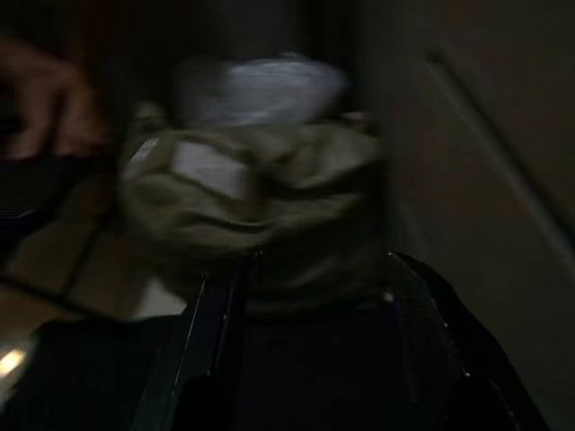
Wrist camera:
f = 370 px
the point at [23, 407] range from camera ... 28 inches
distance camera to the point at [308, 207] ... 26 inches
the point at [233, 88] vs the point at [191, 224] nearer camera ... The point at [191, 224]
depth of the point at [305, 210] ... 26 inches
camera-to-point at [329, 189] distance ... 27 inches
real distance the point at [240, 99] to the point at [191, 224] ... 11 inches
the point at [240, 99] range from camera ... 30 inches
